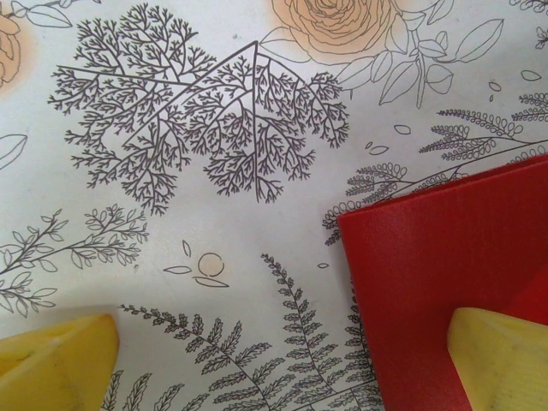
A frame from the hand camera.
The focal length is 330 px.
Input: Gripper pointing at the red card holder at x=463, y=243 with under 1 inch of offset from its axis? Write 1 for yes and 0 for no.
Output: 0
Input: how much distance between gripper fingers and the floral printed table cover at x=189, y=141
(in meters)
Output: 0.060 meters
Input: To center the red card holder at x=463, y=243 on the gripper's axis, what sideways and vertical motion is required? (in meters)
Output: 0.052 meters to the right / 0.021 meters up
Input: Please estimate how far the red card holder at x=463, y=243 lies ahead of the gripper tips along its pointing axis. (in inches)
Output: 0.5 inches
